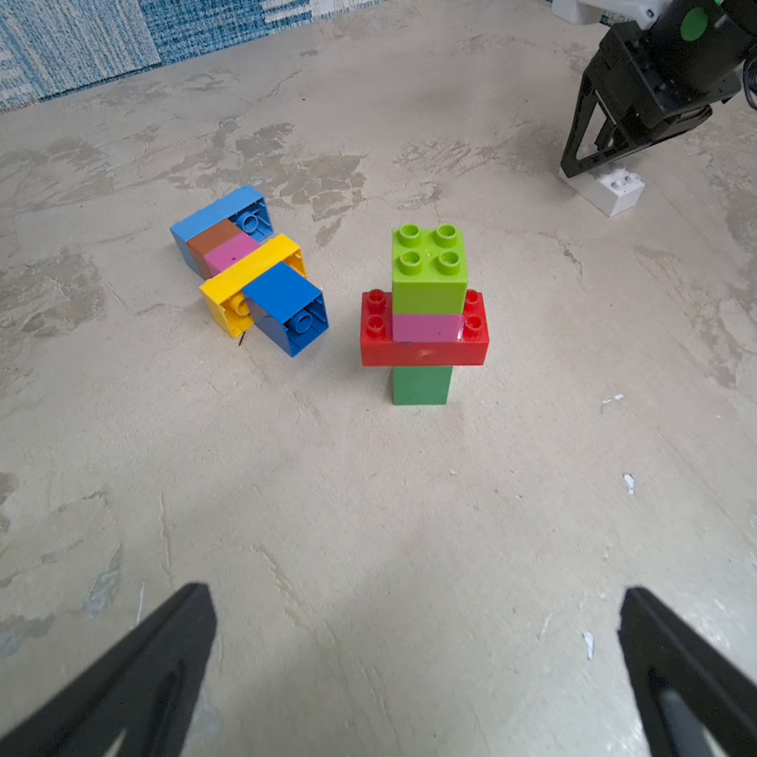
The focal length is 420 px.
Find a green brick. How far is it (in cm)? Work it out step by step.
Position in the image: (426, 250)
Opposite edges: (429, 229), (429, 313)
Apparent size = 313 - 229 = 84 px
True size ≈ 3.4 cm
Depth = focal length × true size / apparent size = 420 × 3.4 / 84 = 17.0 cm
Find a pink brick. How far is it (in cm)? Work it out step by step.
Position in the image: (241, 245)
Opposite edges: (207, 266), (252, 238)
Apparent size = √((252 - 207)² + (266 - 238)²) = 53 px
True size ≈ 3.2 cm
Depth = focal length × true size / apparent size = 420 × 3.2 / 53 = 25.4 cm
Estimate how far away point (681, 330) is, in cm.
28.9
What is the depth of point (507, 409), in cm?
24.9
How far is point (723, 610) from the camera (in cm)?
19.7
